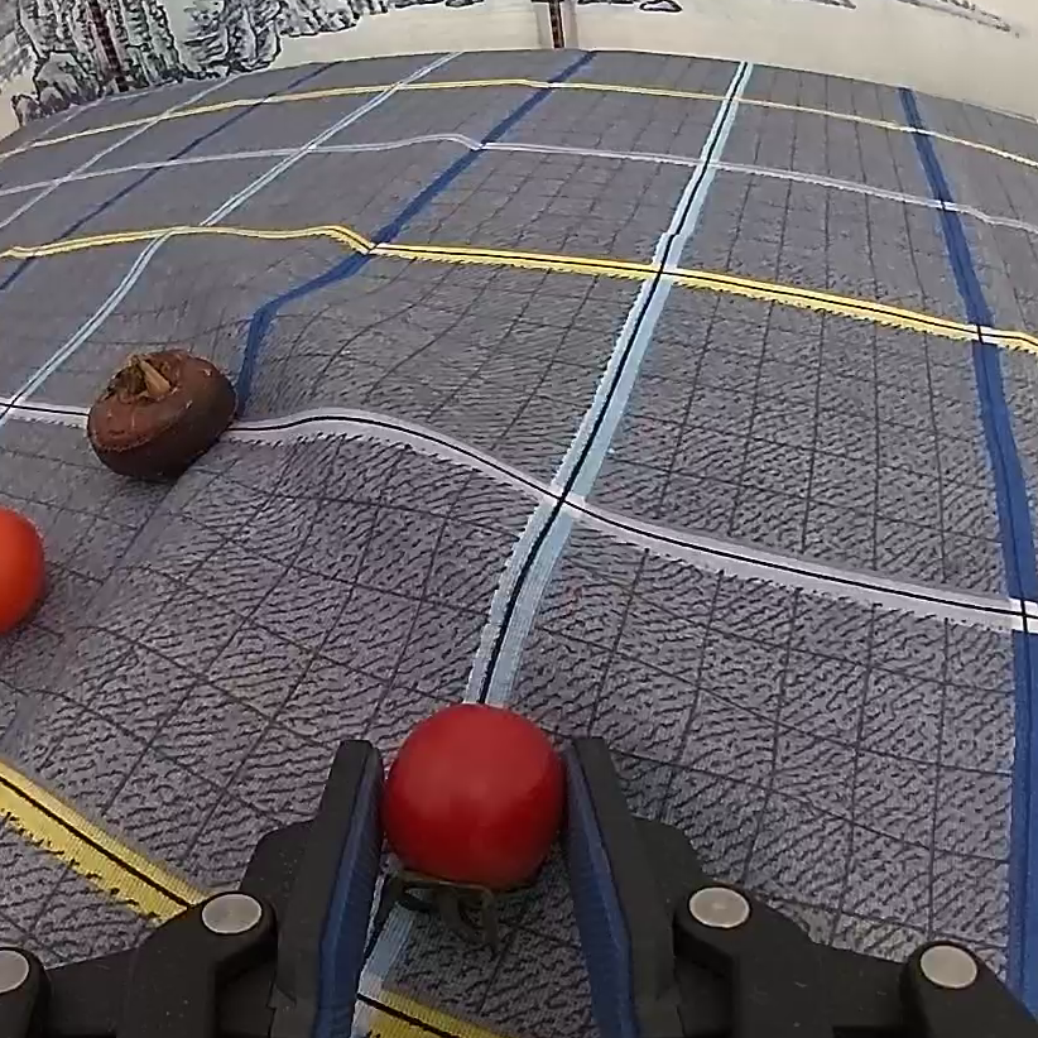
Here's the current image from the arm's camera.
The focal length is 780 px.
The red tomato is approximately 27 millimetres in width.
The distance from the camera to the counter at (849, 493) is 162 millimetres.
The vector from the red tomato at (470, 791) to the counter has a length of 114 millimetres.
